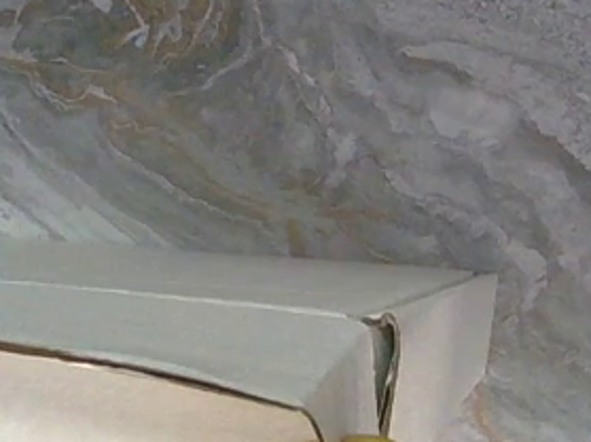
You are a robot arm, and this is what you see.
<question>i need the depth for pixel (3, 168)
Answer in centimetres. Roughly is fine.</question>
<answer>The estimated depth of pixel (3, 168) from the camera is 28 cm.</answer>
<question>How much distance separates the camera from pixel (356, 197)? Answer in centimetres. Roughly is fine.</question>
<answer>The distance between the lens and pixel (356, 197) is 24 cm.</answer>
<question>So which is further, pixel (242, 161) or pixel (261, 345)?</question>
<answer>Seen from the camera, of pixel (242, 161) and pixel (261, 345) the further one is pixel (242, 161).</answer>
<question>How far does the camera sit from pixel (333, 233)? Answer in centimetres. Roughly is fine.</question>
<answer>Seen from the camera, pixel (333, 233) lies at a depth of 24 cm.</answer>
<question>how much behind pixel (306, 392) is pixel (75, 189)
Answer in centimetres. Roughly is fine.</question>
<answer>Relative to the camera, pixel (75, 189) is deeper than pixel (306, 392) by 17 cm.</answer>
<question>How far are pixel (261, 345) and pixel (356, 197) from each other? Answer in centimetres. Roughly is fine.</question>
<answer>The Euclidean distance from pixel (261, 345) to pixel (356, 197) measures 13 cm.</answer>
